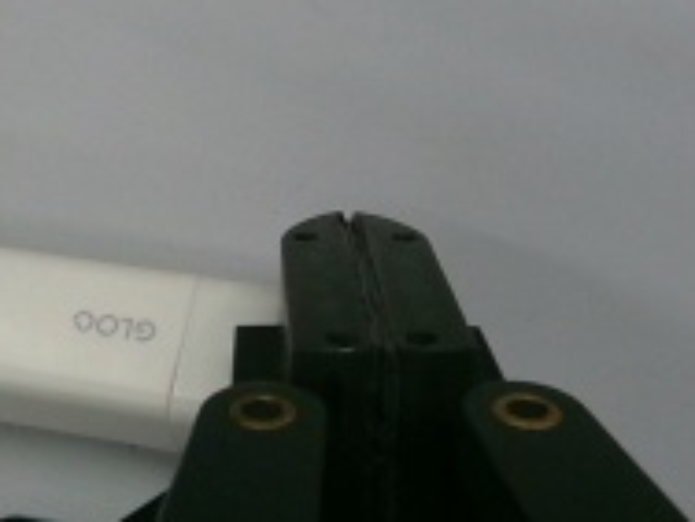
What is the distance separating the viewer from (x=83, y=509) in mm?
104

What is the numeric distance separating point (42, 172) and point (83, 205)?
0.010 metres

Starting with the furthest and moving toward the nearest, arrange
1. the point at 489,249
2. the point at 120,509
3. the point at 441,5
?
the point at 441,5 → the point at 489,249 → the point at 120,509

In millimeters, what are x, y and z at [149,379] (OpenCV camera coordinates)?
(-21, 12, 82)

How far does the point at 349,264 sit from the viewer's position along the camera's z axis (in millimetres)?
90

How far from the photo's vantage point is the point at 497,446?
67mm

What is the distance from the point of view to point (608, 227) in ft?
0.421

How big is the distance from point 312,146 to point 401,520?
0.236ft

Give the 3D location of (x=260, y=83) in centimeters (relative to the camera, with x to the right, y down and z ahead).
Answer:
(-1.5, -3.1, 13.9)

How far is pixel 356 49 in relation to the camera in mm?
143

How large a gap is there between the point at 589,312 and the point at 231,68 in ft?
0.236

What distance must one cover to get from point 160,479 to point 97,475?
0.011 meters

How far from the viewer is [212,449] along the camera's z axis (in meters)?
0.063

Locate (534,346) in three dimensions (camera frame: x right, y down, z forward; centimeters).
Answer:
(2.7, 1.2, 11.9)

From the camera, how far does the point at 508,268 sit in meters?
0.124

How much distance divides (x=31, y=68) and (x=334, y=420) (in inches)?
3.83

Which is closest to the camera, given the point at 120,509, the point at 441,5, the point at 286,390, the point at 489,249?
the point at 286,390

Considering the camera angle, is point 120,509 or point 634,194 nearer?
point 120,509

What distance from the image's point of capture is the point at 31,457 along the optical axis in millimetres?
109

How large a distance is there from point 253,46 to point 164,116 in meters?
0.021

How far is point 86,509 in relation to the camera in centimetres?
10.4

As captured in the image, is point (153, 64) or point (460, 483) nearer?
point (460, 483)
